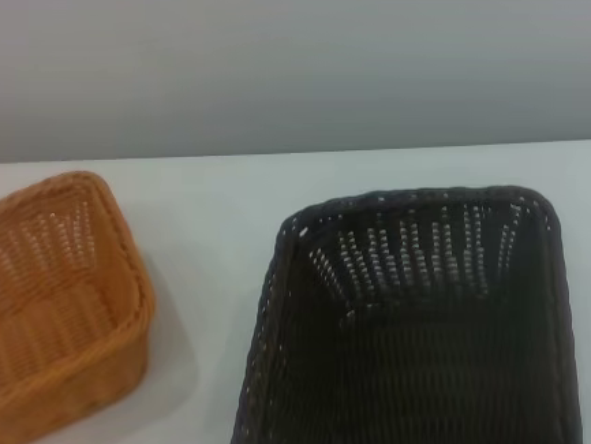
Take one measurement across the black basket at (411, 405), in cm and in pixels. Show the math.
Physical span ≈ 18.9 cm
Edges: (237, 406), (577, 396)
Span in pixels = √((577 - 237)² + (406 - 396)²) = 340 px
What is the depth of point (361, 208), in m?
0.571
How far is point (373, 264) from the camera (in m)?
0.601
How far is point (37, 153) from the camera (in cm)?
86.9
